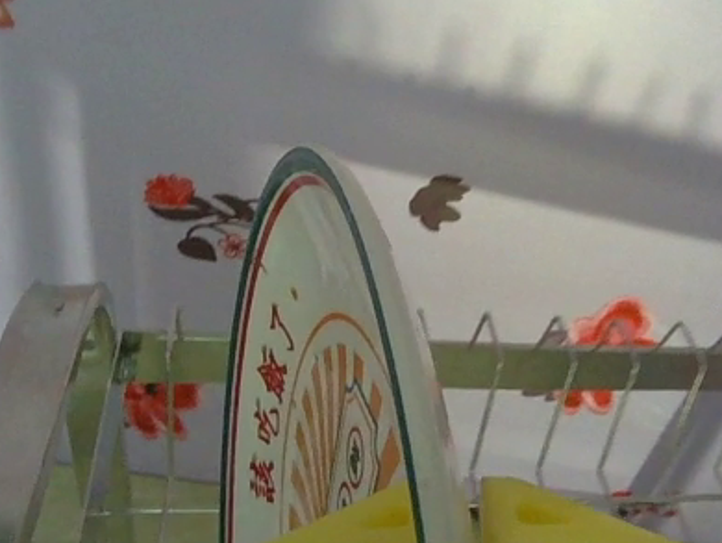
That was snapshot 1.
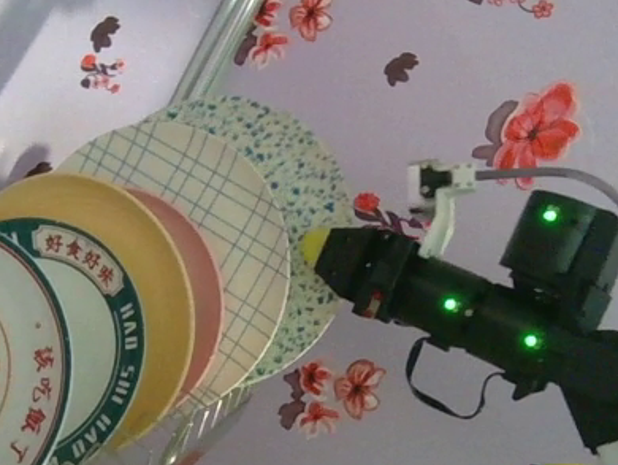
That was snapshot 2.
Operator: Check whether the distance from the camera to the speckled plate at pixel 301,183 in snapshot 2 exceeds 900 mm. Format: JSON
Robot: {"result": false}
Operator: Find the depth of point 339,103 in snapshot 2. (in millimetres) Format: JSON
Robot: {"result_mm": 766}
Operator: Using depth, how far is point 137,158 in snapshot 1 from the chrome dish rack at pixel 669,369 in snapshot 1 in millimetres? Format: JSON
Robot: {"result_mm": 319}
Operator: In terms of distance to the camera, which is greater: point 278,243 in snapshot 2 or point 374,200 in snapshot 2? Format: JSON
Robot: {"result": "point 374,200 in snapshot 2"}
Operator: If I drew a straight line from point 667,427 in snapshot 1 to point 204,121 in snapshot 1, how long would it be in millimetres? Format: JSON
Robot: {"result_mm": 412}
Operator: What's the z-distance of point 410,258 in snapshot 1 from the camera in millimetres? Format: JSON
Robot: {"result_mm": 468}
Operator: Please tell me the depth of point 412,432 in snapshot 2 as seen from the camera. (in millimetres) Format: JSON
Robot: {"result_mm": 707}
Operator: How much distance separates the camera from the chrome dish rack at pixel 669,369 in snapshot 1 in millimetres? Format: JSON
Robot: {"result_mm": 324}
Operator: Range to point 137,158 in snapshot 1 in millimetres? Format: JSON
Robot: {"result_mm": 442}
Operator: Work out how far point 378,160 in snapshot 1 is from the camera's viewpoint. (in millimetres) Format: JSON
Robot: {"result_mm": 424}
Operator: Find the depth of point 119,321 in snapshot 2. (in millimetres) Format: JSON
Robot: {"result_mm": 398}
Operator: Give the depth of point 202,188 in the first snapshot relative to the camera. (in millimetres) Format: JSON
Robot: {"result_mm": 451}
